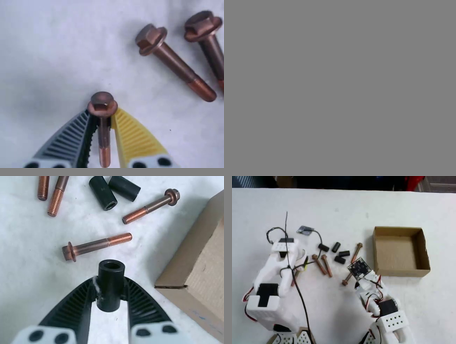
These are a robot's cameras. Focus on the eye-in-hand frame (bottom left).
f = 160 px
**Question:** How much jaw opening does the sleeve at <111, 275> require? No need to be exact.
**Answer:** 2cm

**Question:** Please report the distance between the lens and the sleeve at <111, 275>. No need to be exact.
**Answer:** 11cm

